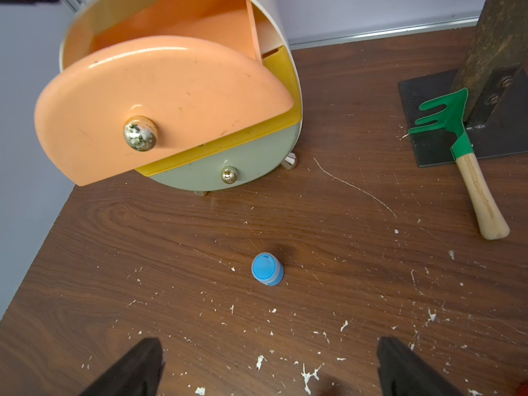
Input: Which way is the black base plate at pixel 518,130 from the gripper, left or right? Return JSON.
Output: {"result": "right"}
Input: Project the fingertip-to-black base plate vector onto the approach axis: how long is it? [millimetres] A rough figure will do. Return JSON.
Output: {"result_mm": 244}
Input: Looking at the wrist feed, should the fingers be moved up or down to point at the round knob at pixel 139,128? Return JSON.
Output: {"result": "up"}
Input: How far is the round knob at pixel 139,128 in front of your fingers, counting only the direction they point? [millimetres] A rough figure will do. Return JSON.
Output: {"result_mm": 113}
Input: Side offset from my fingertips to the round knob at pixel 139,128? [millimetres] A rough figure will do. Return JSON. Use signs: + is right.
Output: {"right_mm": -84}
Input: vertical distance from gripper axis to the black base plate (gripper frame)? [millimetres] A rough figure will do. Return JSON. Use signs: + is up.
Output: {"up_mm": 45}
